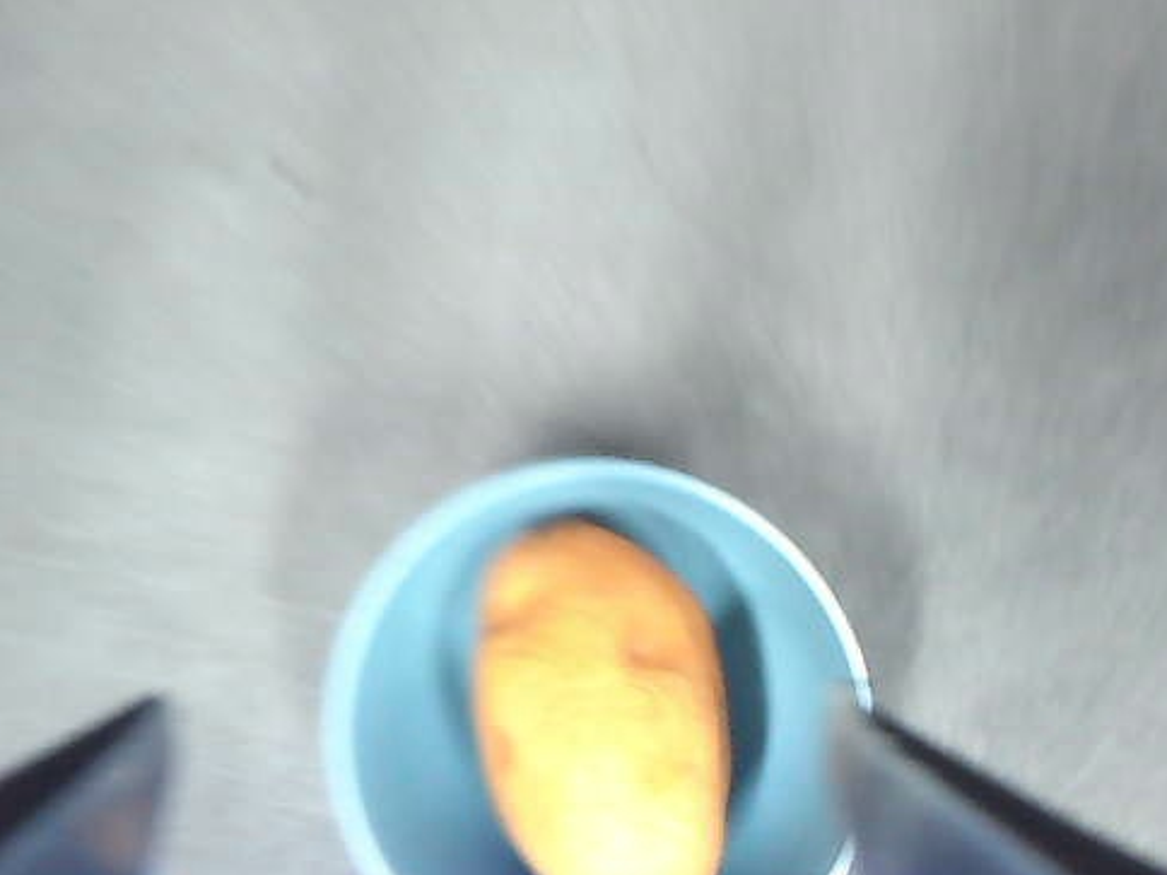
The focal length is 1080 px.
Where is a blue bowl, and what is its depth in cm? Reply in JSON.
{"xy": [413, 830], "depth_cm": 26.0}
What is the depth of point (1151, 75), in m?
0.289
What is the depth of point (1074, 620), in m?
0.285
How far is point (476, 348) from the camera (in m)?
0.307
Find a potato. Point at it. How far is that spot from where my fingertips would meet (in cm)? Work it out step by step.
Where the fingertips would meet: pixel (517, 719), depth ≈ 13.4 cm
Potato: pixel (603, 724), depth ≈ 23.5 cm
Forward = object depth − fingertip depth = 23.5 − 13.4 = 10.1 cm
Right of the fingertips ≈ 1.9 cm
Down from the fingertips ≈ 2.1 cm
Total distance = √(forward² + right² + down²) = √(10.1² + 1.9² + 2.1²) = 10.5 cm
